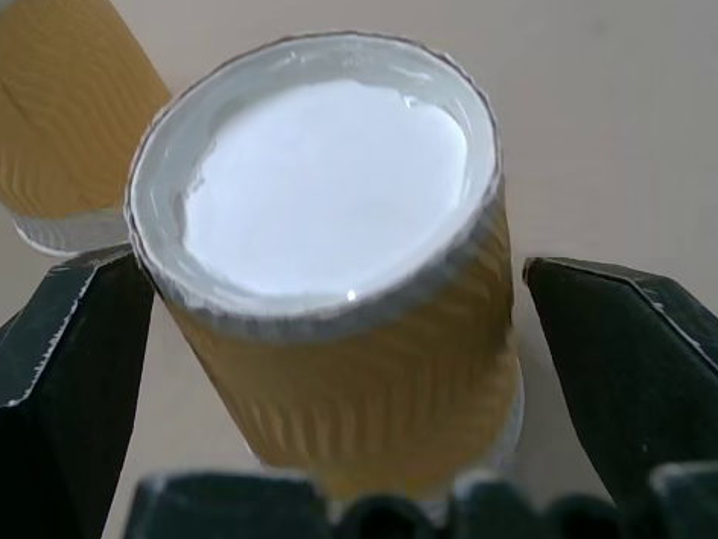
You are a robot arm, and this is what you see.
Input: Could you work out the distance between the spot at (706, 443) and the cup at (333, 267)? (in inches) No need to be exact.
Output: 2 inches
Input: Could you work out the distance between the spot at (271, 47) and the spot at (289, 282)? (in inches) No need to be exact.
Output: 2 inches
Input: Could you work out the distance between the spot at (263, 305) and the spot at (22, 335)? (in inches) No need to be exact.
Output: 1 inch
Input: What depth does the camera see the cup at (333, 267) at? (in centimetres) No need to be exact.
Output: 8 centimetres
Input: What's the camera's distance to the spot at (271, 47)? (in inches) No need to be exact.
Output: 4 inches
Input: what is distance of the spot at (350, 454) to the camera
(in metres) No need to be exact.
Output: 0.09 metres
